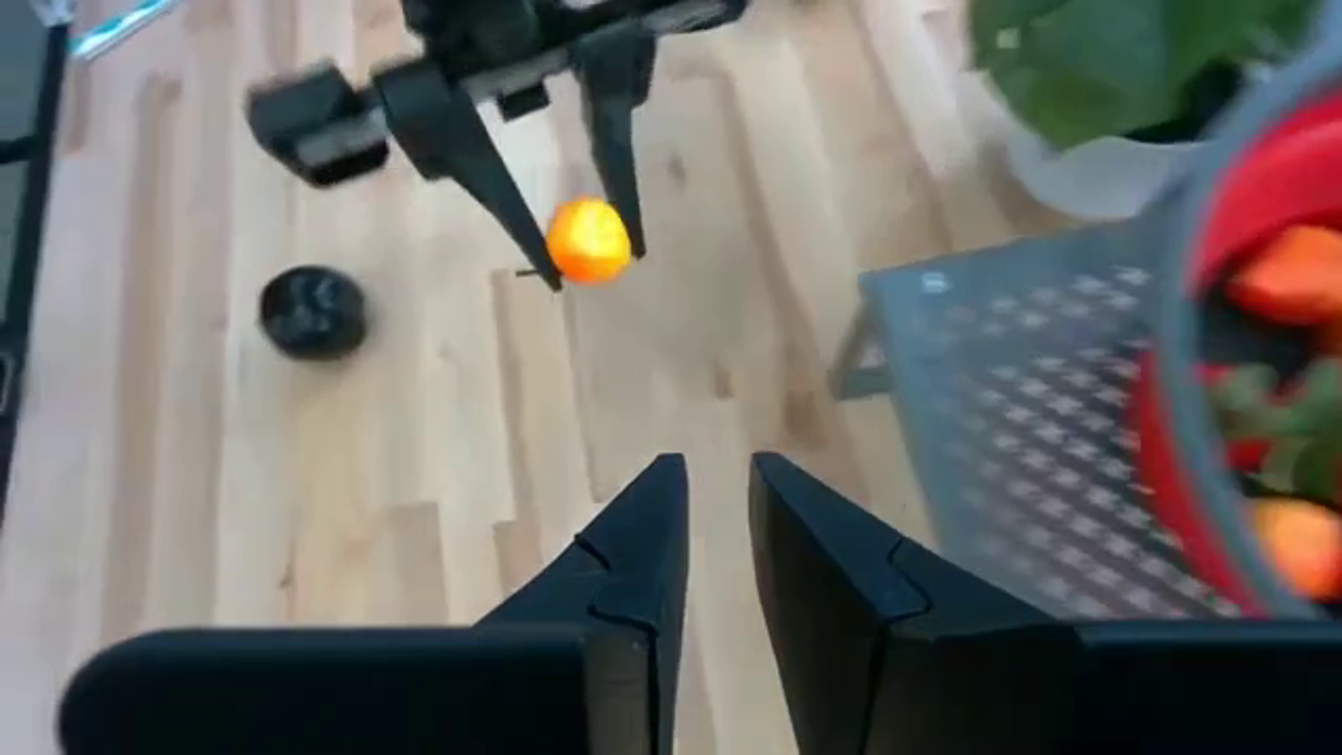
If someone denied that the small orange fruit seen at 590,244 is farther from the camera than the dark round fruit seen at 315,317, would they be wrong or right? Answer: right
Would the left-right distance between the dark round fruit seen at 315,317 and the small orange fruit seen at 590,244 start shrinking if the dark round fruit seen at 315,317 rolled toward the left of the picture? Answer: no
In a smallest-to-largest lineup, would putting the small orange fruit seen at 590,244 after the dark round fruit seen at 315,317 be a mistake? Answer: yes
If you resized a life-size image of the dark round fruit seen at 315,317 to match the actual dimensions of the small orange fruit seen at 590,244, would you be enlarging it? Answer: no
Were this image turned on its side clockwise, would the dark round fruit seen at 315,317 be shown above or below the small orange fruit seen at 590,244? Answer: above
